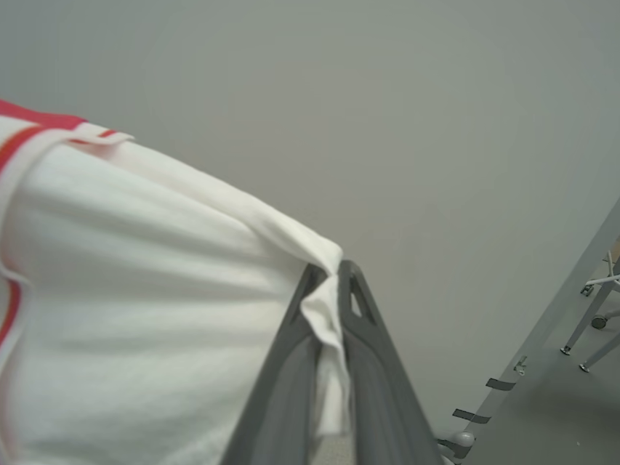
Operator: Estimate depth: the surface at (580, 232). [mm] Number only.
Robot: 456
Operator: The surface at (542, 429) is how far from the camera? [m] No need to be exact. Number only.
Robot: 1.03
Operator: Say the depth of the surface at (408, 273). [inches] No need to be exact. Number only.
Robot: 21
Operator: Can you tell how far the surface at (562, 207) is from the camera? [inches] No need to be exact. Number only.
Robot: 18
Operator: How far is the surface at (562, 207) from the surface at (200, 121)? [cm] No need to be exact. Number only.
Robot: 50
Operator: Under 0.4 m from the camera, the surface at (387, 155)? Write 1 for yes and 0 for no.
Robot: 0
